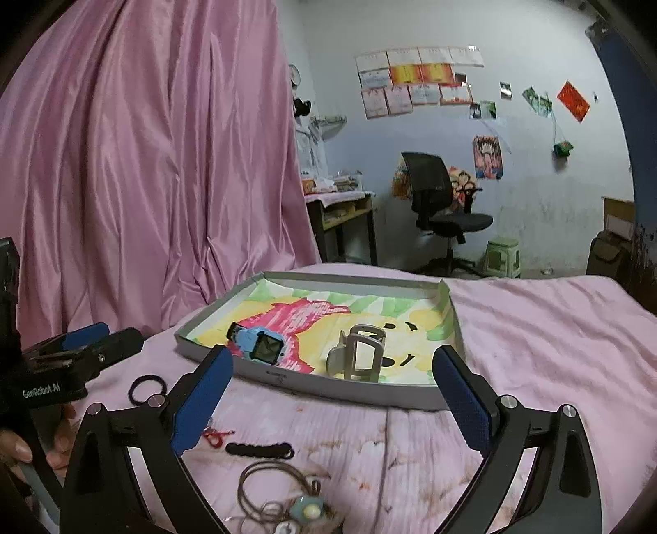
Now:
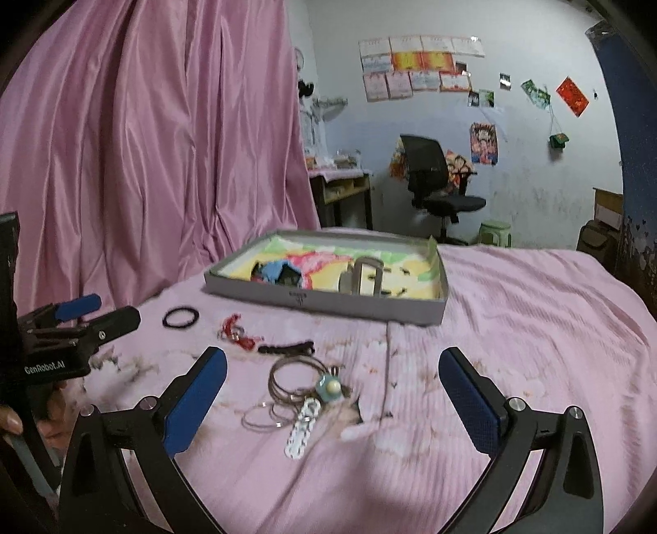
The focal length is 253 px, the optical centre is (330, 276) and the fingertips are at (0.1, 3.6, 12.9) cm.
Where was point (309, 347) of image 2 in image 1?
[287, 450]
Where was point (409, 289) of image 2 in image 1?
[416, 355]
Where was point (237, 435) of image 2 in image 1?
out of view
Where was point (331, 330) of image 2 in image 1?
[316, 422]
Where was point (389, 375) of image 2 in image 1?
[384, 496]
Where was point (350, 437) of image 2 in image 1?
out of view
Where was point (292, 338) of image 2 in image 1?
[267, 434]
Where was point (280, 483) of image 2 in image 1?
out of view
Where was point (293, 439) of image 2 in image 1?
out of view
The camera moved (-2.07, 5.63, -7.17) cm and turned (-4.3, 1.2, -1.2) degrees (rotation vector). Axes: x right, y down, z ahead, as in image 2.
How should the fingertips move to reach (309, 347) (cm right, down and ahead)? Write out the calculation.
Same point in image 1: (287, 450)
Lens distortion: too large to triangulate
Depth by eye ≈ 25.2 cm
Right of the camera ≈ -2.1 cm
Down from the camera ≈ 7.3 cm
Offset = (right, down, depth) - fingertips = (-2.1, 7.3, 25.2) - (0.1, 3.6, 12.9) = (-2.2, 3.7, 12.3) cm
Between the fingers? no
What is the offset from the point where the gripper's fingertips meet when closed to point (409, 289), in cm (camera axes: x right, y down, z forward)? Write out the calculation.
Same point in image 1: (416, 355)
Lens distortion: too large to triangulate
Depth by eye ≈ 36.3 cm
Right of the camera ≈ 11.8 cm
Down from the camera ≈ 1.9 cm
Offset = (right, down, depth) - fingertips = (11.8, 1.9, 36.3) - (0.1, 3.6, 12.9) = (11.7, -1.7, 23.4) cm
Between the fingers? no
